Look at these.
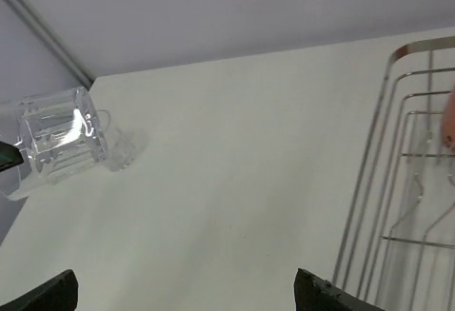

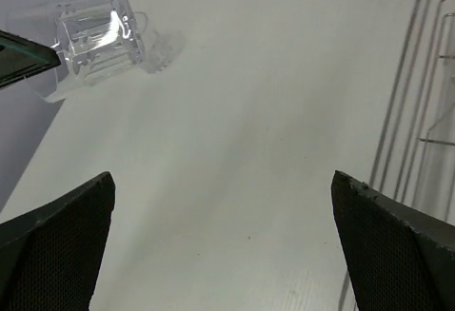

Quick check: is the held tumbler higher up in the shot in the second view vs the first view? Yes
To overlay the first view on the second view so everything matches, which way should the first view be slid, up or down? Up
